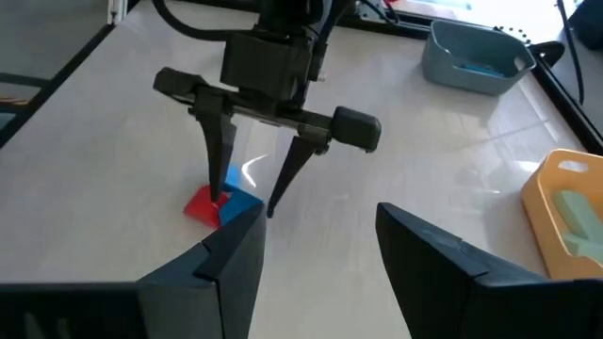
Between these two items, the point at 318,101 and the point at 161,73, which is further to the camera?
the point at 318,101

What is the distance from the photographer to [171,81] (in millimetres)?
237

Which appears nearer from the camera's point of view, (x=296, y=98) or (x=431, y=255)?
(x=431, y=255)

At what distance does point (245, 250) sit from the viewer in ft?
0.25

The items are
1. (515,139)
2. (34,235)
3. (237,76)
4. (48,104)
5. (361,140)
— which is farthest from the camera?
(515,139)

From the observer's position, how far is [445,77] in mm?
469

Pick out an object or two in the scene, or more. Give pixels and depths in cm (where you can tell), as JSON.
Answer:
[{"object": "red block", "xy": [199, 203], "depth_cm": 28.2}, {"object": "blue block", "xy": [241, 203]}]

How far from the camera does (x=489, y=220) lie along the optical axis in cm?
33.4

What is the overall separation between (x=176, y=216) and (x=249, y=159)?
0.323 ft

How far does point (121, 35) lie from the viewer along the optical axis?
1.528 ft

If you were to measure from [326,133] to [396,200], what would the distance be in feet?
0.48

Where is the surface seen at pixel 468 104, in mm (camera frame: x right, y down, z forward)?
(259, -94, 464)

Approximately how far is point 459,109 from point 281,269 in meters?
0.36

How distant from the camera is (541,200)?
319mm

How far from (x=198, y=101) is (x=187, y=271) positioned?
197 millimetres

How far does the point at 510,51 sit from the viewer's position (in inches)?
19.61

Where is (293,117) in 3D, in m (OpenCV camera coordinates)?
(-0.004, -0.039, 0.241)

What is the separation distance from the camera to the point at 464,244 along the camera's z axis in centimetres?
7.5
